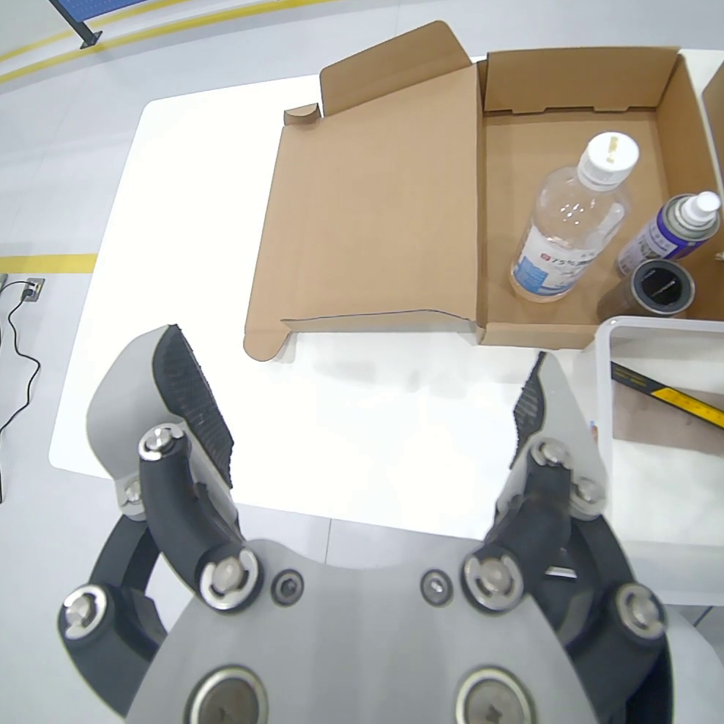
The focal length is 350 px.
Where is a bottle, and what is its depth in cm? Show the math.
Location: (574, 230)
Endpoints: (537, 197), (614, 236)
Size in the image = √((614 − 537)² + (236 − 197)²) = 86 px
Real size ≈ 6.3 cm
Depth = focal length × real size ÷ size in the image = 350 × 6.3 ÷ 86 = 25.6 cm
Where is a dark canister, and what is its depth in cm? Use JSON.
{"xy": [662, 290], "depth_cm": 29.5}
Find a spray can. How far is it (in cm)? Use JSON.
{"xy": [669, 233], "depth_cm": 27.7}
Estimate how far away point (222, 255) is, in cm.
46.6
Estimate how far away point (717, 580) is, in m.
0.28
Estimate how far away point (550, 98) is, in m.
0.40
